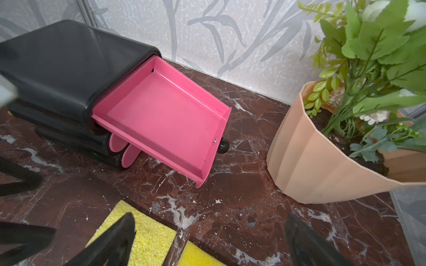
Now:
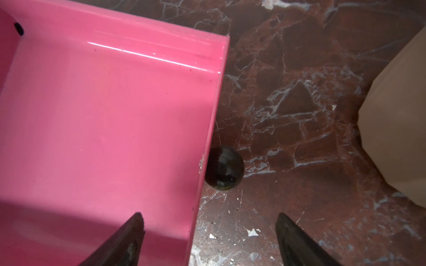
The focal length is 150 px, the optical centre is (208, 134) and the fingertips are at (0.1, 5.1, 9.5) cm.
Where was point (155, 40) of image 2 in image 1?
[203, 97]
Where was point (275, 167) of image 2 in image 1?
[232, 171]
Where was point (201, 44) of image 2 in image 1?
[219, 105]
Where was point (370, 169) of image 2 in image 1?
[270, 179]
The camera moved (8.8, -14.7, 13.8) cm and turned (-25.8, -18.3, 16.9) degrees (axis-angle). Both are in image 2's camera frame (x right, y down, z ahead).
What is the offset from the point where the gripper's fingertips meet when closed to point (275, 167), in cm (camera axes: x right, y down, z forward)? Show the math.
Match in image 1: (232, 171)
Lens distortion: small
With the camera's turn undone = (232, 171) rotated by (25.8, 18.3, -16.9) degrees = (287, 85)
Disparity in y = 85 − 167 = -82 px
Pixels from centre = 85 − 134 = -49 px
Depth = (focal length × move down − pixels from centre × move ahead) ÷ disparity = (150 × (-14.7) − (-49) × 13.8) ÷ (-82) = (-2205 − (-676.2)) ÷ (-82) = -1528.8 ÷ (-82) = 18.6 cm
Right of the camera ≈ 8.3 cm
Down from the camera ≈ 3.8 cm
From the fingertips = (right, down, depth) − fingertips = (8.3, 3.8, 18.6) − (0.1, 5.1, 9.5) = (8.2, -1.3, 9.1) cm
Would closing now pinch that exact spot? no
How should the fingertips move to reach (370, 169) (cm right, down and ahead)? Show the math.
Match in image 1: (270, 179)
Lens distortion: small
With the camera's turn undone = (270, 179) rotated by (25.8, 18.3, -16.9) degrees = (339, 80)
Disparity in y = 80 − 169 = -89 px
Pixels from centre = 80 − 134 = -54 px
Depth = (focal length × move down − pixels from centre × move ahead) ÷ disparity = (150 × (-14.7) − (-54) × 13.8) ÷ (-89) = (-2205 − (-745.2)) ÷ (-89) = -1459.8 ÷ (-89) = 16.4 cm
Right of the camera ≈ 17.9 cm
Down from the camera ≈ 3.6 cm
From the fingertips = (right, down, depth) − fingertips = (17.9, 3.6, 16.4) − (0.1, 5.1, 9.5) = (17.8, -1.5, 6.9) cm
Would closing now pinch that exact spot? no
